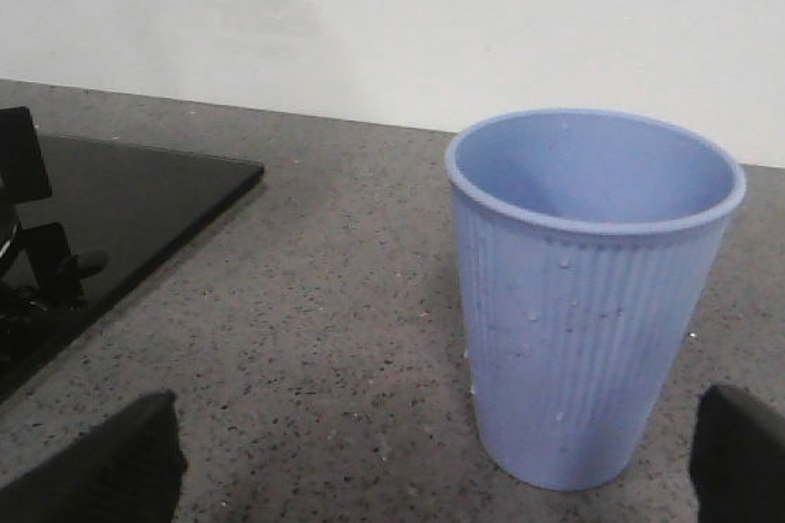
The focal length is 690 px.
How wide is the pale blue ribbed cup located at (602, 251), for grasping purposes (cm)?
I'd put it at 6.8 centimetres.
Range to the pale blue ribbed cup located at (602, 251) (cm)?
Approximately 16.6 centimetres.
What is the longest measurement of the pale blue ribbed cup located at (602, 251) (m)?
Best guess, 0.119 metres.
